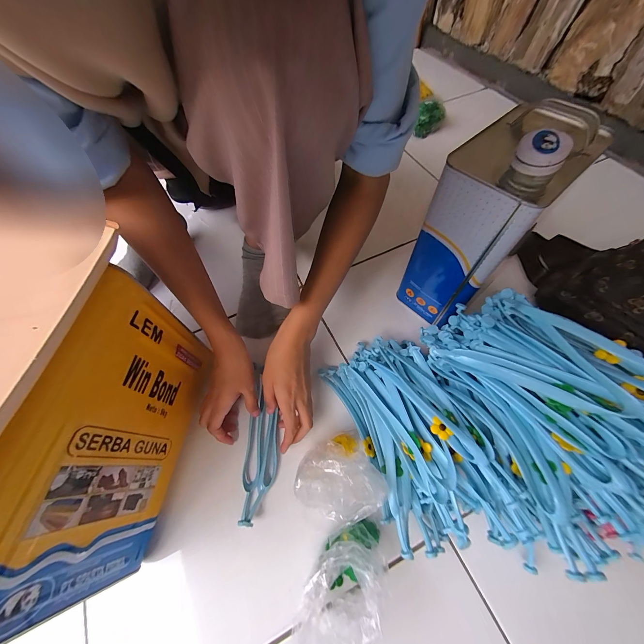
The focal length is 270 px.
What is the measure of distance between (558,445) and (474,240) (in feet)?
0.70

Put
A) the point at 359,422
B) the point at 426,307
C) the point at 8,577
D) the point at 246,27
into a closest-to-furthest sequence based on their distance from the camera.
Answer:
the point at 246,27 < the point at 8,577 < the point at 359,422 < the point at 426,307

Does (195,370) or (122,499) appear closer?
(122,499)

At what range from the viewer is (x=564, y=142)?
0.22 meters

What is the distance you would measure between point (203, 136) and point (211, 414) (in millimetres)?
293

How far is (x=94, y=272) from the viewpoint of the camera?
20.8 cm

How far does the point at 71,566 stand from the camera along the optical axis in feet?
0.71

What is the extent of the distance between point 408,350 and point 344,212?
189 mm

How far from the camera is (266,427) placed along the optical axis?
0.38 metres

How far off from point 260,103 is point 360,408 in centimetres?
33.3

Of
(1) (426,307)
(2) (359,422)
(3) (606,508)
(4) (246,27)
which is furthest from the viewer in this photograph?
(1) (426,307)

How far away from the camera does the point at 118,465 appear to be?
10.04 inches

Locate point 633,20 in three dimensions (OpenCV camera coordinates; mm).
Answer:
(599, -580, 522)

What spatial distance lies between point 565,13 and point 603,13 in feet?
0.28

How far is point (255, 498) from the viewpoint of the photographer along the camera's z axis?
0.34 meters

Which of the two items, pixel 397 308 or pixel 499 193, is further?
pixel 397 308

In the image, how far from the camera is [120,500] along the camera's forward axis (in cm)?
26.2

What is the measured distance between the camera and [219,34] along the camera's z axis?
0.452 ft

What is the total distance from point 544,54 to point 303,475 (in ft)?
3.44

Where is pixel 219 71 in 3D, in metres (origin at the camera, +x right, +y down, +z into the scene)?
(-0.056, -0.137, 0.149)

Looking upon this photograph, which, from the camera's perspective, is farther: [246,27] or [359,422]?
[359,422]

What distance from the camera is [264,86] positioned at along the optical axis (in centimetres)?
14.8

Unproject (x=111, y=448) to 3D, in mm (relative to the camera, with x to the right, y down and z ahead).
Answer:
(-190, 114, 245)
